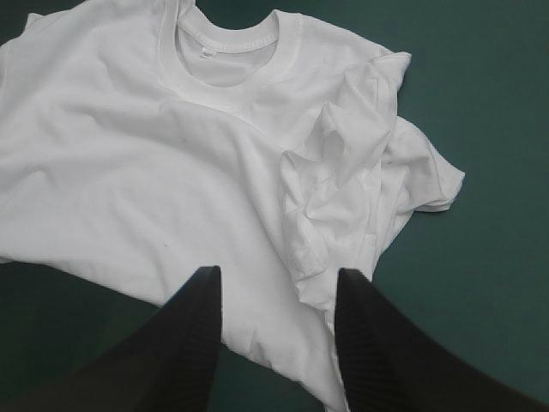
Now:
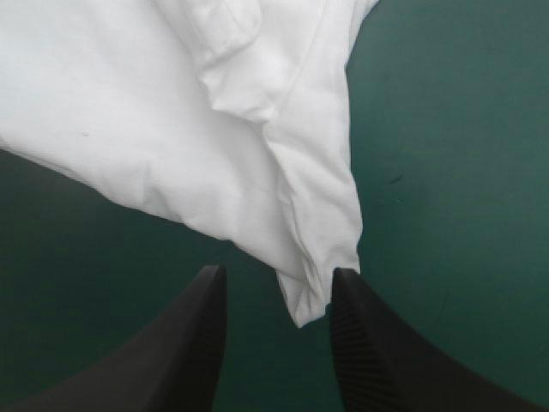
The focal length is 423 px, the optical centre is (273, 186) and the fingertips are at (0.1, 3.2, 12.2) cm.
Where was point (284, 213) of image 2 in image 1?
[334, 366]
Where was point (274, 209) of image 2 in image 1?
[328, 363]
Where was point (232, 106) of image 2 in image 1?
[309, 301]
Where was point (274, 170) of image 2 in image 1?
[329, 339]
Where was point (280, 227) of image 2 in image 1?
[331, 375]
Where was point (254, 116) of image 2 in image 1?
[320, 307]
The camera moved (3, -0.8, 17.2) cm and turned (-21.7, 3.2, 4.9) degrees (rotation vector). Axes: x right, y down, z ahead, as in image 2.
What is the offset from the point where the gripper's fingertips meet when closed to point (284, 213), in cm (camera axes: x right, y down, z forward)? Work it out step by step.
Match in image 1: (334, 366)
Lens distortion: small
Corrected for the turn = (334, 366) rotated by (21.7, -3.2, -4.9) degrees = (313, 191)
Disparity in x = 313 - 284 = 29 px
Pixels from centre = 313 - 273 = 40 px
Depth = (focal length * move right - pixels from centre * move ahead) / disparity = (423 * 3 - 40 * 17.2) / 29 = (1269 - 688) / 29 = 581 / 29 = 20.0 cm
Right of the camera = (x - centre x) * depth / focal length = (284 - 273) * 20.0 / 423 = 0.5 cm
Down from the camera = (y - centre y) * depth / focal length = (213 - 186) * 20.0 / 423 = 1.3 cm
From the fingertips = (right, down, depth) - fingertips = (0.5, 1.3, 20.0) - (0.1, 3.2, 12.2) = (0.4, -1.9, 7.8) cm
Between the fingers? no
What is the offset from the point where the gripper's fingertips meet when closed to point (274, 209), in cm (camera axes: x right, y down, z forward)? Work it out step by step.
Match in image 1: (328, 363)
Lens distortion: small
Corrected for the turn = (328, 363) rotated by (21.7, -3.2, -4.9) degrees = (308, 189)
Disparity in x = 308 - 274 = 34 px
Pixels from centre = 308 - 273 = 35 px
Depth = (focal length * move right - pixels from centre * move ahead) / disparity = (423 * 3 - 35 * 17.2) / 34 = (1269 - 602) / 34 = 667 / 34 = 19.6 cm
Right of the camera = (x - centre x) * depth / focal length = (274 - 273) * 19.6 / 423 = 0.0 cm
Down from the camera = (y - centre y) * depth / focal length = (209 - 186) * 19.6 / 423 = 1.1 cm
From the fingertips = (right, down, depth) - fingertips = (0.0, 1.1, 19.6) - (0.1, 3.2, 12.2) = (-0.1, -2.1, 7.4) cm
Between the fingers? no
